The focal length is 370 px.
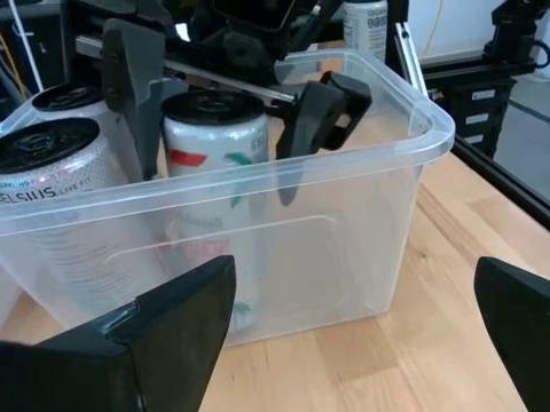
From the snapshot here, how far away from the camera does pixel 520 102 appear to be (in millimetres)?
2237

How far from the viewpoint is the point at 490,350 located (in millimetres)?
232

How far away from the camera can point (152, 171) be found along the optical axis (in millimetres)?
186

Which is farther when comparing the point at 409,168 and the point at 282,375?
the point at 282,375

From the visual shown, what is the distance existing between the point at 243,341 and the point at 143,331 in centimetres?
21.2

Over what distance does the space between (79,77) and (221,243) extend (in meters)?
0.136

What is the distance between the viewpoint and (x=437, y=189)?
0.378 m

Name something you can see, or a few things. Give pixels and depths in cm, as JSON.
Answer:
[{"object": "white-and-red label", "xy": [213, 149], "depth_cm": 18.5}]

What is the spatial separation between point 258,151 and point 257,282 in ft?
0.261

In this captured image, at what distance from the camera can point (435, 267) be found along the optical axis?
0.295m

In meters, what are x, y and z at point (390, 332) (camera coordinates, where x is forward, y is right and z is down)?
(0.254, 0.081, 0.090)

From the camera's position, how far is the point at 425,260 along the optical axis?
0.991 feet

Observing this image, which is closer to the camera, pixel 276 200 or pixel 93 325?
pixel 93 325

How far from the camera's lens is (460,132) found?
26.58 inches

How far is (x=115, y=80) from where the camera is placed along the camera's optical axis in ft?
0.658

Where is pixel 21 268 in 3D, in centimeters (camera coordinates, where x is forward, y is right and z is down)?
(18.6, -12.0, 3.0)

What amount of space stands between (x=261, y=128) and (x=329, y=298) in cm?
12.1

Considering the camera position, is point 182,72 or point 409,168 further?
point 182,72
